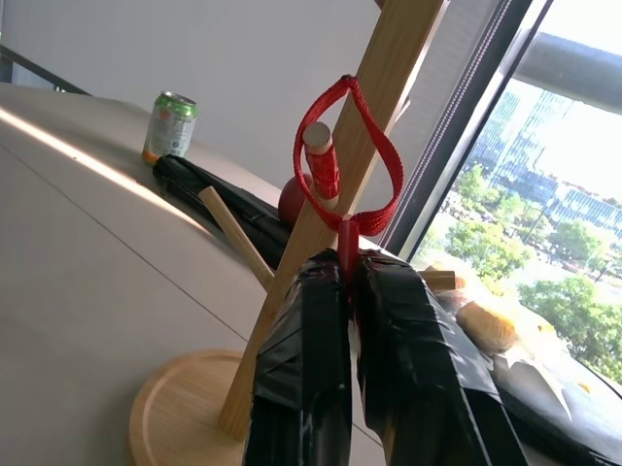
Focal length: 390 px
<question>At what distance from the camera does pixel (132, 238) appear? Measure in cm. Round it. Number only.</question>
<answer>36</answer>
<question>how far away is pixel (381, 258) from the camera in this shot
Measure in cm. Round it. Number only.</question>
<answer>8</answer>
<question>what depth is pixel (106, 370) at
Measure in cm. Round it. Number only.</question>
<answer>22</answer>
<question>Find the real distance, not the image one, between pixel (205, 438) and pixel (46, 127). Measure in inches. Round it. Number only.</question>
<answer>20</answer>
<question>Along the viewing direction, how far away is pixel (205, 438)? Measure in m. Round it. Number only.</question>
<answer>0.20</answer>
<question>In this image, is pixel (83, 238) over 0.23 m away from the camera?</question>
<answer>Yep</answer>
